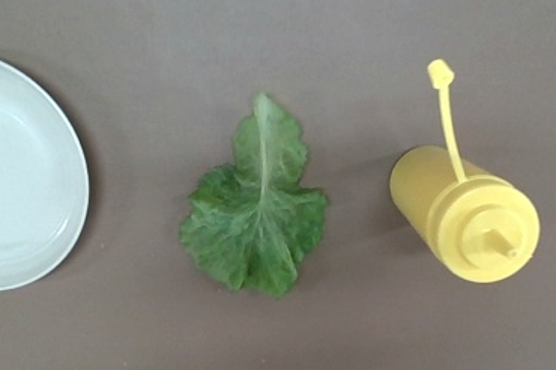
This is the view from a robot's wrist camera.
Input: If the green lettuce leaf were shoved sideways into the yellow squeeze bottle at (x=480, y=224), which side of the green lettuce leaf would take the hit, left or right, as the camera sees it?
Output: right
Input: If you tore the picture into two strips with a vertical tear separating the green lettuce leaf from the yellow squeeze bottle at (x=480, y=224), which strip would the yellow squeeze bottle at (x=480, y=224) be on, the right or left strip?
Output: right
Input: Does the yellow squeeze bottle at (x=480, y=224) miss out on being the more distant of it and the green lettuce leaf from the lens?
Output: yes
